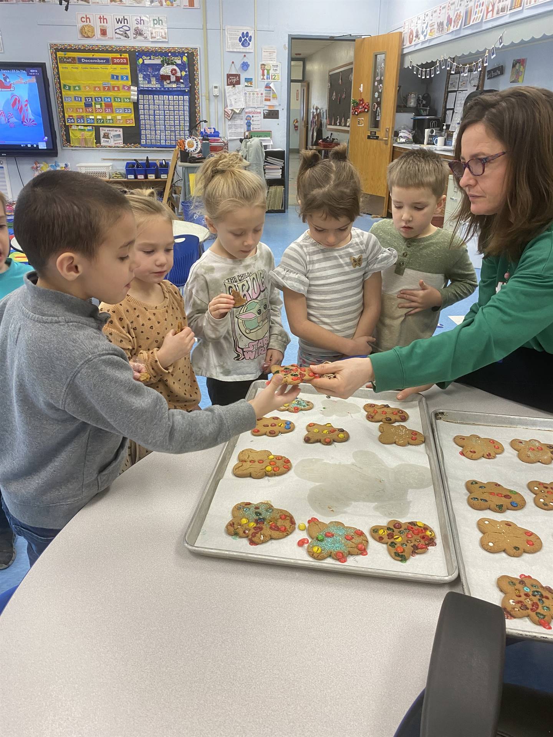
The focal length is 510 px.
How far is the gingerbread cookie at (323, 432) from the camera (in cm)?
119.6
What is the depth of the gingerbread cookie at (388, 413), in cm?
128.1
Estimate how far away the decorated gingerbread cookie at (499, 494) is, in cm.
100.3
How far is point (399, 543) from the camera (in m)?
0.900
